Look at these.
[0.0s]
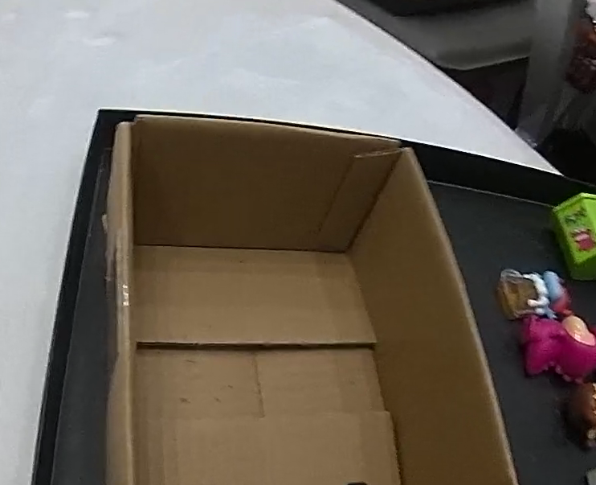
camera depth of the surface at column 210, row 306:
0.32 m
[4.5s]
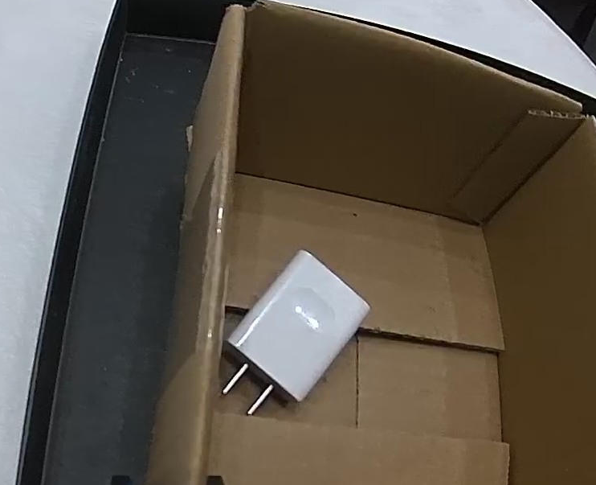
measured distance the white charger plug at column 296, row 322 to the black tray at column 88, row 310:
0.08 m
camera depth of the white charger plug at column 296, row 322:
0.21 m
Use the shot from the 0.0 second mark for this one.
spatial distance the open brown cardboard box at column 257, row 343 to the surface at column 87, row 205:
0.13 m
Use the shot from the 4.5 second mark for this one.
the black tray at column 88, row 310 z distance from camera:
0.22 m
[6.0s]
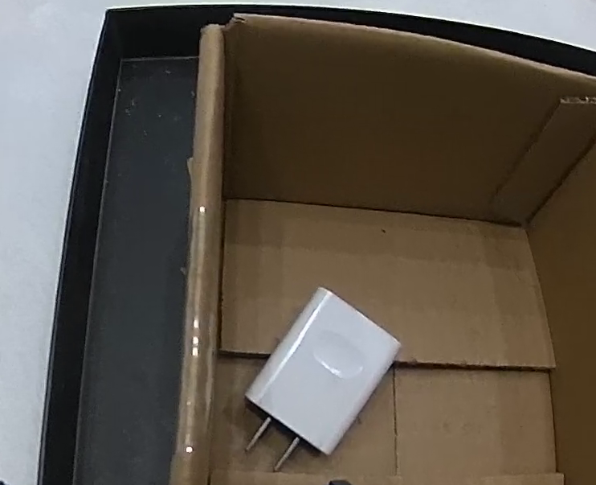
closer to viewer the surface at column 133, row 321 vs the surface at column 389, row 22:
the surface at column 133, row 321
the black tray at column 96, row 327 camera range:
0.22 m
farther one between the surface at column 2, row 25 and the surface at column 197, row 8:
the surface at column 2, row 25
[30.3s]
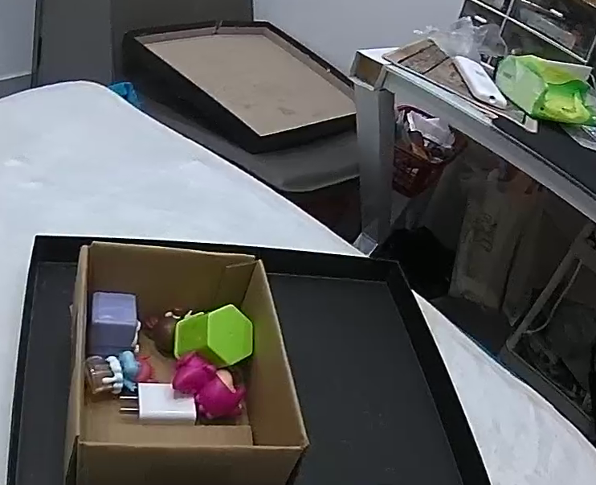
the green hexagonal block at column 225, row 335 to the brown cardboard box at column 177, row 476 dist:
0.14 m
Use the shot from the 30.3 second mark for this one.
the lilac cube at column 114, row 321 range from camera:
0.45 m
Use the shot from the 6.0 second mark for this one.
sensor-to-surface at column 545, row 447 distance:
0.21 m
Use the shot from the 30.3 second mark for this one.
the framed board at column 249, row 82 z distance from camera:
1.06 m
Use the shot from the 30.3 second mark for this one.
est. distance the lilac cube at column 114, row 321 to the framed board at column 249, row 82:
0.71 m
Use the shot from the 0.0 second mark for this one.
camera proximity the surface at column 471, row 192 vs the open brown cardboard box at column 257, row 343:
the open brown cardboard box at column 257, row 343
